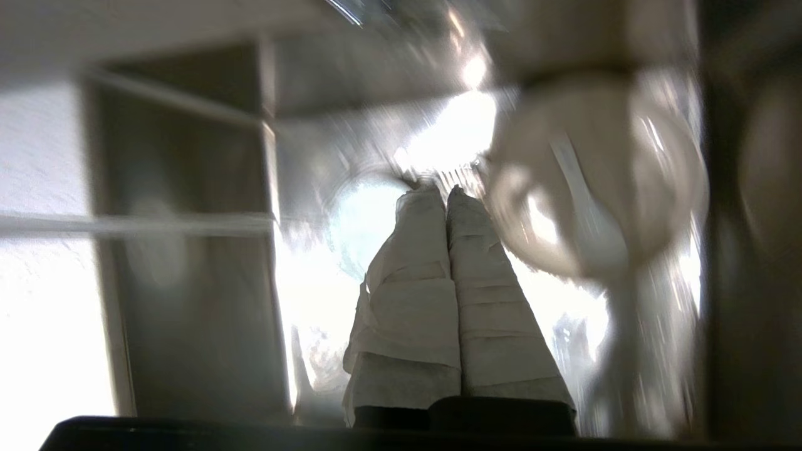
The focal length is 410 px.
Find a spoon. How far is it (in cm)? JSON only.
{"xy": [597, 233], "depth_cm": 40.6}
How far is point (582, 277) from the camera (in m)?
0.42
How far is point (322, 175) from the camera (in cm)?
49.0
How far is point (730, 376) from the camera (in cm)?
37.1
